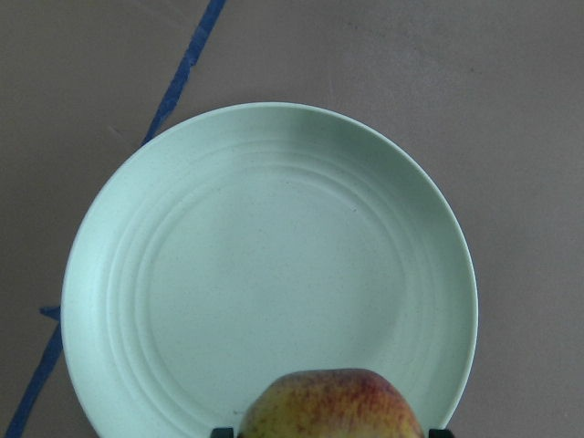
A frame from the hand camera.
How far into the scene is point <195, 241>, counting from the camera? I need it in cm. 26.1
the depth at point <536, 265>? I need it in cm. 26.5
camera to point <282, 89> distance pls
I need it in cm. 28.0
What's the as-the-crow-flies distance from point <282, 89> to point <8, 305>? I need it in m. 0.222
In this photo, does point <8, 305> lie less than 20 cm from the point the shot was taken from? No
